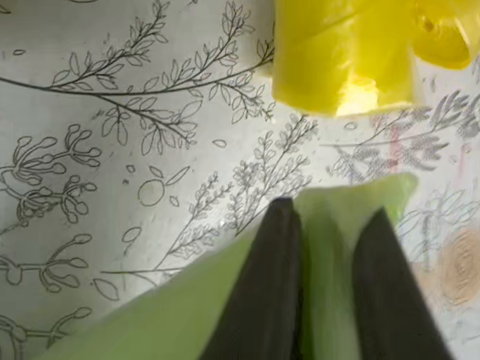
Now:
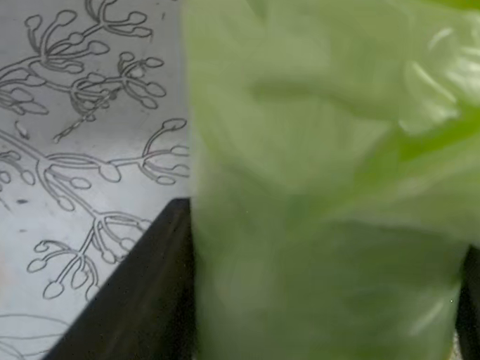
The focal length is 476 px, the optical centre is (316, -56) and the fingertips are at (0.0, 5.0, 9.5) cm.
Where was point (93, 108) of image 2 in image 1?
[31, 216]
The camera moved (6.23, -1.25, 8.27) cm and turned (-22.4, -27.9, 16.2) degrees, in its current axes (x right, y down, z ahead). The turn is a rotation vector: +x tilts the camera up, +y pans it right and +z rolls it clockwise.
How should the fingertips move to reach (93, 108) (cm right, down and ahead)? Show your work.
Same point in image 1: (31, 216)
Lens distortion: small
Without the rotation = (31, 216) rotated by (22.4, 27.9, -16.2) degrees = (350, 11)
Shift in x = 350 - 93 = 257 px
Pixels from centre = 350 - 316 = 34 px
Depth = (focal length · move right - pixels from centre · move ahead) / shift = (476 · 6.23 - 34 · 8.27) / 257 = (2965.48 - 281.18) / 257 = 2684.3 / 257 = 10.4 cm
Right of the camera ≈ -4.9 cm
Down from the camera ≈ 3.4 cm
Offset = (right, down, depth) - fingertips = (-4.9, 3.4, 10.4) - (0.0, 5.0, 9.5) = (-4.9, -1.6, 0.9) cm
Between the fingers? no
